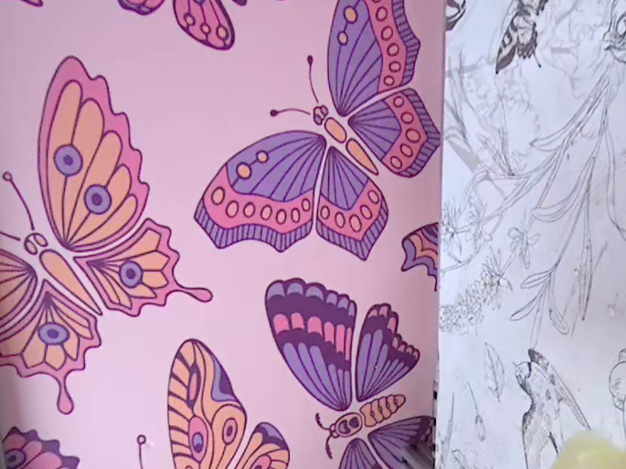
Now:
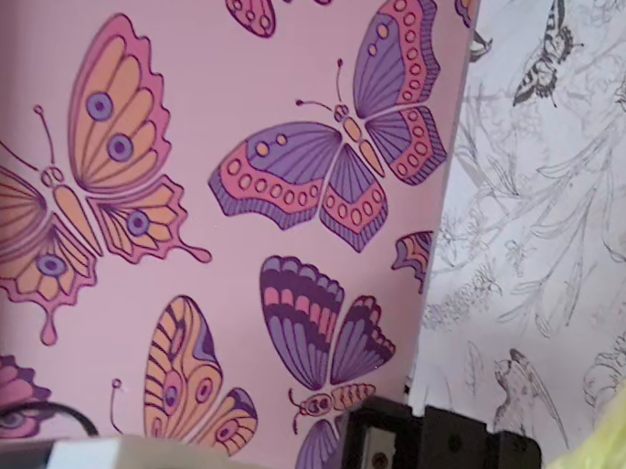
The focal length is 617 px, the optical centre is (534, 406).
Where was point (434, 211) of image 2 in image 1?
[436, 202]
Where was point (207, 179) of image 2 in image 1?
[193, 214]
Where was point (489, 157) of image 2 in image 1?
[479, 136]
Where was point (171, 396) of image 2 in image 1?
[197, 442]
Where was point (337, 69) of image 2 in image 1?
[308, 67]
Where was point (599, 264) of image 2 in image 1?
[610, 246]
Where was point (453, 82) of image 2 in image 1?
[435, 56]
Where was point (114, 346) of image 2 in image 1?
[132, 402]
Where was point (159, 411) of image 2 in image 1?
[189, 459]
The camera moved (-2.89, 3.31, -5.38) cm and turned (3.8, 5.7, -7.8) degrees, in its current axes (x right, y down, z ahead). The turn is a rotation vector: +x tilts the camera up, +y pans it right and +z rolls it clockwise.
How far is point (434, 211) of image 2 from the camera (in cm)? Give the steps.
Match in image 1: (436, 202)
Lens distortion: small, but non-square pixels can throw off triangulation
Depth by eye ≈ 73.4 cm
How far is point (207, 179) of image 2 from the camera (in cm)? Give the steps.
Match in image 1: (193, 214)
Lens distortion: small, but non-square pixels can throw off triangulation
Depth by eye ≈ 59.3 cm
